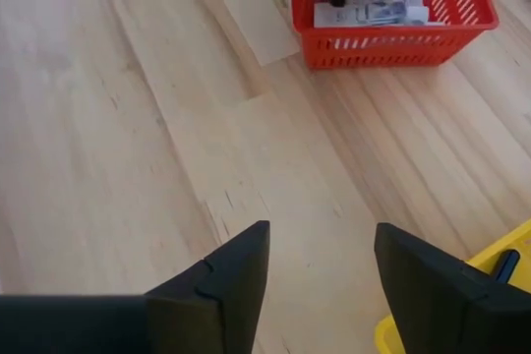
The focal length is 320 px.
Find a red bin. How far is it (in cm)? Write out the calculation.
Position in the image: (390, 45)
Opposite edges: (300, 34), (479, 34)
Size in the image = 479 - 300 = 179 px
Actual size ≈ 13.4 cm
Depth = focal length · actual size / size in the image = 320 · 13.4 / 179 = 24.0 cm
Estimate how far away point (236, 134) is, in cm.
25.6
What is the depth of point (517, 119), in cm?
27.3
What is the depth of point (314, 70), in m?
0.28
